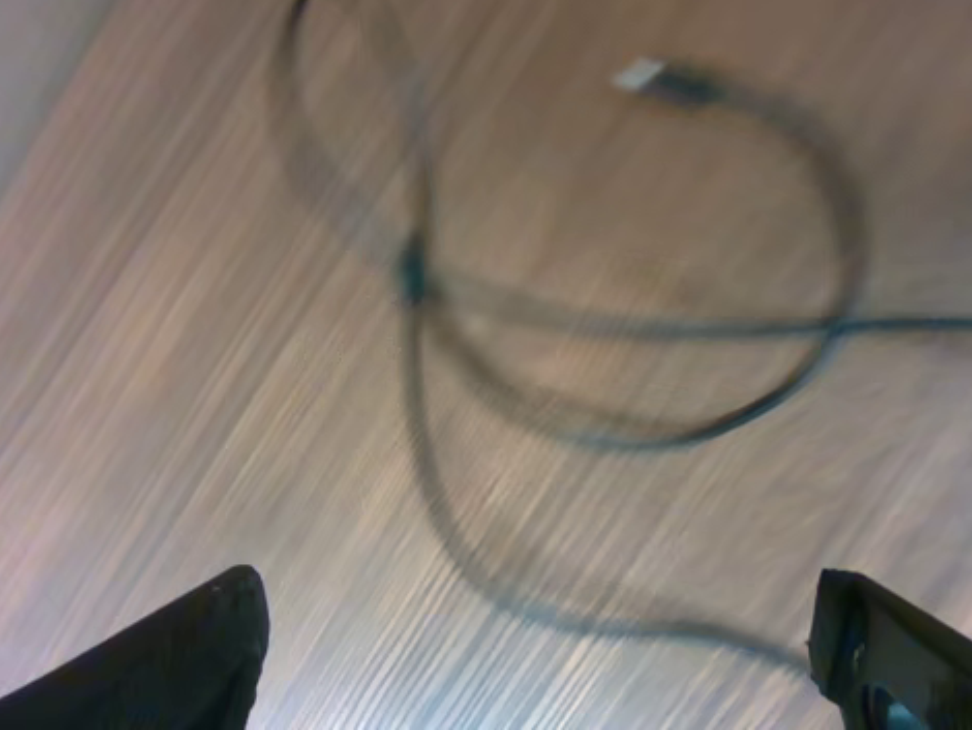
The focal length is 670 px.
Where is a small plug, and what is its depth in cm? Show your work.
Position in the image: (660, 79)
Edge pixels: (624, 69), (720, 97)
Size in pixels = √((720 - 624)² + (97 - 69)²) = 100 px
Actual size ≈ 3.9 cm
Depth = focal length × actual size / size in pixels = 670 × 3.9 / 100 = 26.1 cm
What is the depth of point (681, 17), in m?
0.253
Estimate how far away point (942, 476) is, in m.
0.191
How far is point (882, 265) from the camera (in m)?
0.209
